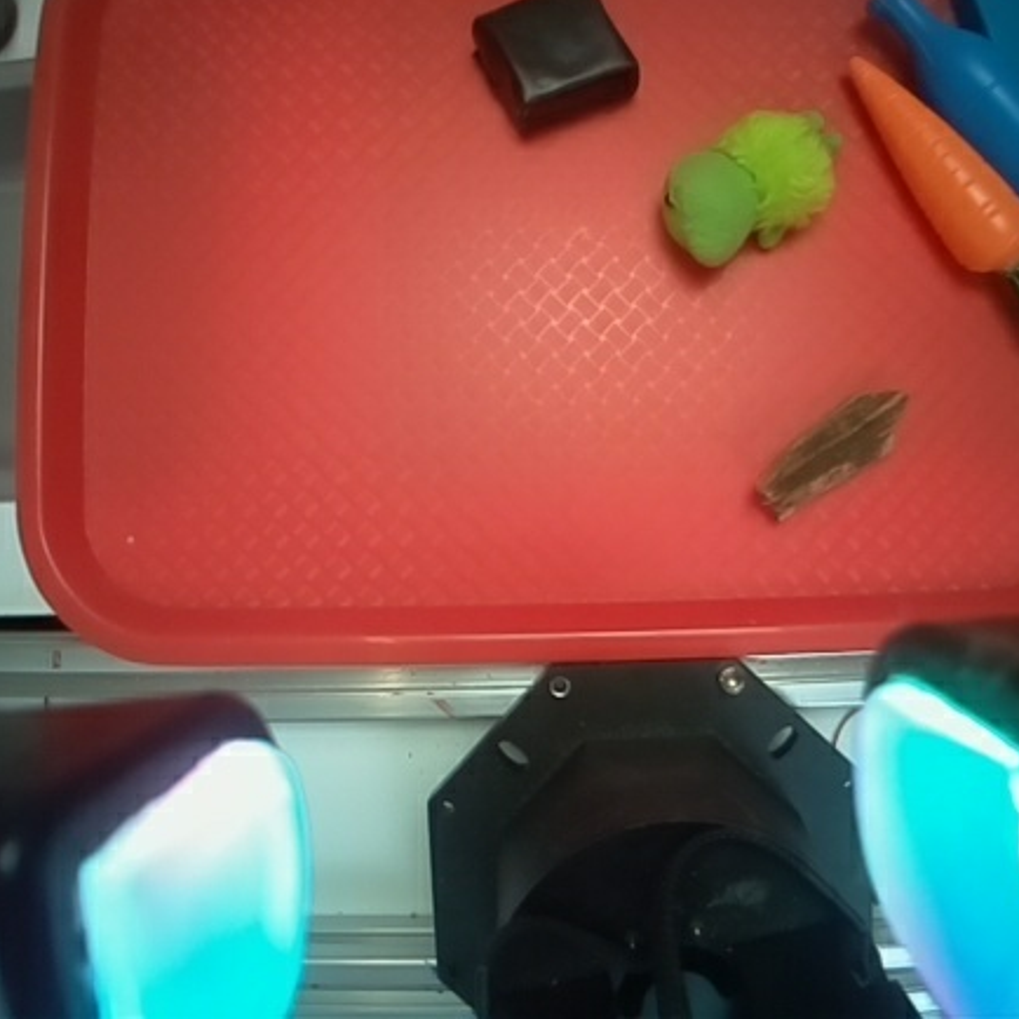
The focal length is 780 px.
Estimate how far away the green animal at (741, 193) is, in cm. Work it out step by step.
Physical span ≈ 7.3 cm
Edge pixels: (675, 237), (833, 134)
Apparent span = √((833 − 675)² + (237 − 134)²) = 189 px
Distance = focal length × physical span / apparent span = 780 × 7.3 / 189 = 30.1 cm
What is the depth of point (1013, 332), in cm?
30.0
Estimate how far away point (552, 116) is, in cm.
29.3
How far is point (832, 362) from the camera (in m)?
0.298
